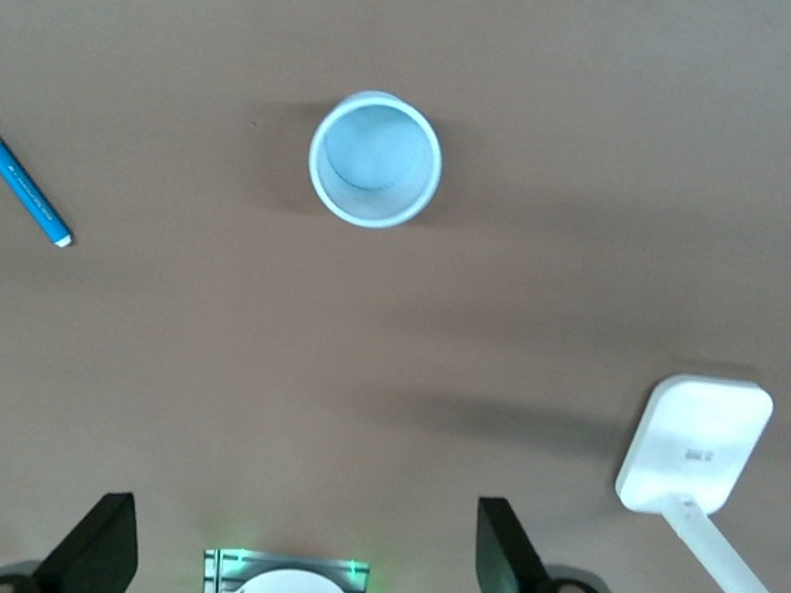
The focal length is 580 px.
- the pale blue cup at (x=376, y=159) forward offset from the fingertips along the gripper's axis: 0.343 m
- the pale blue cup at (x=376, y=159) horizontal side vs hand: right
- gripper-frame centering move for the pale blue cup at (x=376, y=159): 0.036 m right, then 0.140 m up
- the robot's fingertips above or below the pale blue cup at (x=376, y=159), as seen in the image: below
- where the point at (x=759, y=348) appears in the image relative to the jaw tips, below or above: above
